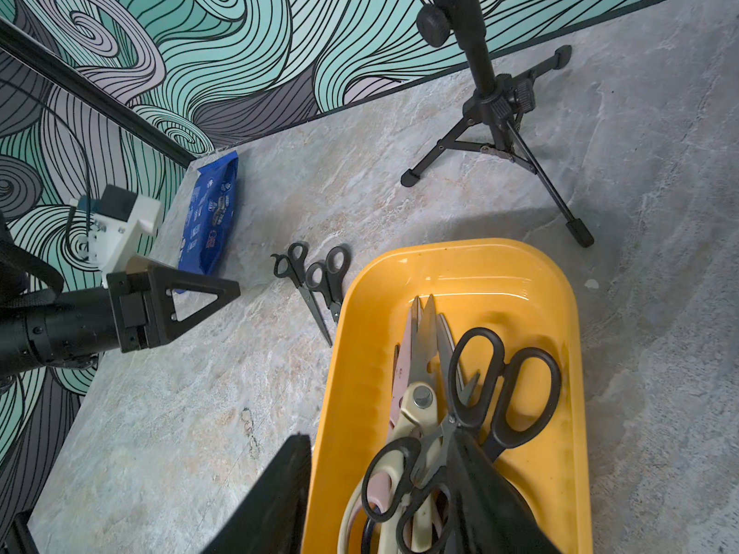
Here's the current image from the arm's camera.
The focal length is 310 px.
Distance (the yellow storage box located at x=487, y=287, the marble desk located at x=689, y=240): 12.8 cm.
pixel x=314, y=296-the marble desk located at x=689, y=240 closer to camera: The marble desk located at x=689, y=240.
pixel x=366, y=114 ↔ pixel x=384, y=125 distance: 4.8 cm.
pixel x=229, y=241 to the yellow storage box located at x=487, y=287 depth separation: 26.1 cm.
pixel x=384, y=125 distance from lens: 40.7 cm.
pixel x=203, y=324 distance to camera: 47.0 cm.
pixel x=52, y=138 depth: 60.1 cm.
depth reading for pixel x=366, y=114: 43.7 cm.
